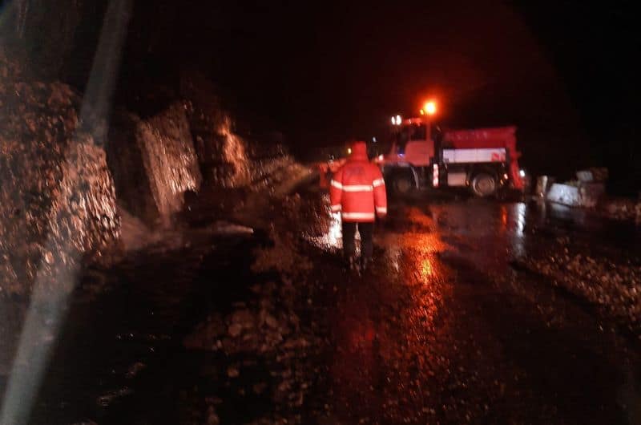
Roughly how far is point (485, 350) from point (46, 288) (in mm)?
4916

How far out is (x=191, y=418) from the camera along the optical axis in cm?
406

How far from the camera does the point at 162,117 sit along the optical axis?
43.3 ft

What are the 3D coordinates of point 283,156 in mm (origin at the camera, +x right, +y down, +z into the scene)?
(-2268, -3390, 33594)

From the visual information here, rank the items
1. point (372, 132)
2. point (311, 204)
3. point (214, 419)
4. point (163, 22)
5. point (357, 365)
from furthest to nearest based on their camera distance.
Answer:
1. point (372, 132)
2. point (311, 204)
3. point (163, 22)
4. point (357, 365)
5. point (214, 419)

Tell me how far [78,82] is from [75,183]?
279 cm

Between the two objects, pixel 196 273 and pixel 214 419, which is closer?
pixel 214 419

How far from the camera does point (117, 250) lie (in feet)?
28.2

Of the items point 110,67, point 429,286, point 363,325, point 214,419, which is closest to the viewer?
point 214,419

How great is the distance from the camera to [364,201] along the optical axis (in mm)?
7883

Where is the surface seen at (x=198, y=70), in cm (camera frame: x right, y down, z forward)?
(-423, -490, 1912)

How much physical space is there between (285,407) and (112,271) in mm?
4596

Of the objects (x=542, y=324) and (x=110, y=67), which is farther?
(x=110, y=67)

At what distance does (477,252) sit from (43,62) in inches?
301

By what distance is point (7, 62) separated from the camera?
7.26 m

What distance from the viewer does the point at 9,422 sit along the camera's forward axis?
3.95m

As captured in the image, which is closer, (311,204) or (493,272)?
(493,272)

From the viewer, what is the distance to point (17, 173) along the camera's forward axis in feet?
21.3

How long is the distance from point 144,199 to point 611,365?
8657mm

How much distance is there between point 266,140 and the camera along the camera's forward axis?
27859 millimetres

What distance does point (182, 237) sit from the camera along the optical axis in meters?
10.7

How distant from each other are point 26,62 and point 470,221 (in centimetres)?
961

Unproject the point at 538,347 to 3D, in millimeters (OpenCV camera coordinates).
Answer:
(2089, 1297, 5301)
